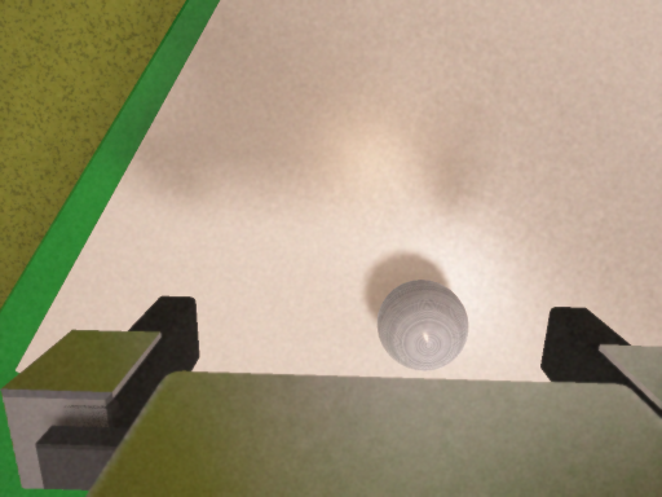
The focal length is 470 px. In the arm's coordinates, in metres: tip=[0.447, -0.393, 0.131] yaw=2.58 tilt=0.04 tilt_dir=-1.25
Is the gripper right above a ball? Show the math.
Ball: pixel (423, 325)
Going straight down, the gripper lands at: (365, 252)
Gap right in the picture ≈ 0.023 m
Gap up in the picture ≈ -0.020 m
Picture right, in the arm's axes = (cos(yaw), sin(yaw)) = (cos(2.58), sin(2.58)) = (-0.846, 0.533)
Picture up, in the arm's axes = (-sin(yaw), cos(yaw)) = (-0.533, -0.846)
Move = gap right × picture right + gap up × picture up = 0.023 × (-0.846, 0.533) + (-0.020) × (-0.533, -0.846) = (-0.009, 0.029) m
New position = tip + move = (0.447, -0.393) + (-0.009, 0.029) = (0.438, -0.364) m
Length of the move = √((-0.009)² + 0.029²) = 0.030 m
Lined up (within 0.02 m)? 0.030 ≥ 0.02, so no
